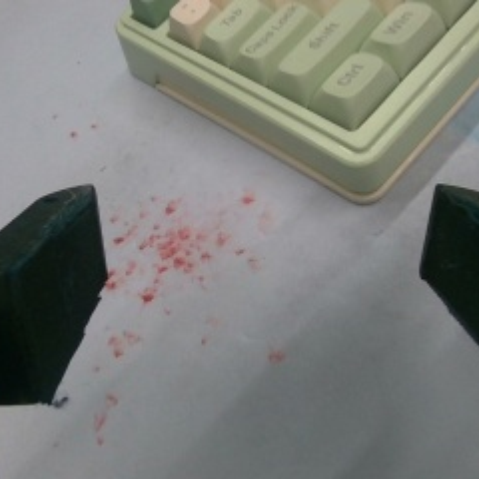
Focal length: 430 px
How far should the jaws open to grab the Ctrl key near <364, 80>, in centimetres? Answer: 2.2
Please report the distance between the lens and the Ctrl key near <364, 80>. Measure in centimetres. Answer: 12.7
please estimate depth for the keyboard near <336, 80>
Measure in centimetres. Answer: 13.1
